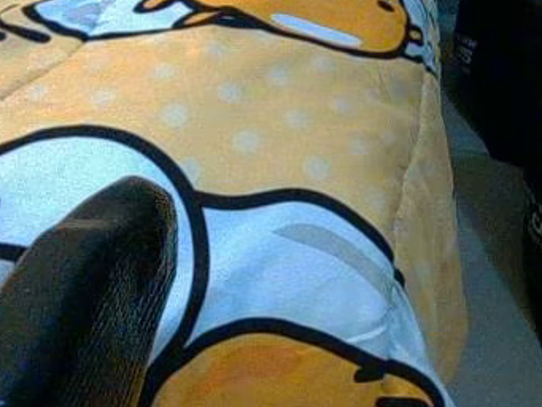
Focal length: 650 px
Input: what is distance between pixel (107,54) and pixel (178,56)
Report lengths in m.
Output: Approx. 0.031 m.
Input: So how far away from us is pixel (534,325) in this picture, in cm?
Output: Approx. 93.0 cm.
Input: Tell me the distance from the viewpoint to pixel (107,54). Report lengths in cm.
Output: Approx. 28.3 cm.
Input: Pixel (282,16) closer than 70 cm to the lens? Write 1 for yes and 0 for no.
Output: 1
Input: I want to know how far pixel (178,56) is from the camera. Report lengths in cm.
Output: Approx. 27.9 cm.
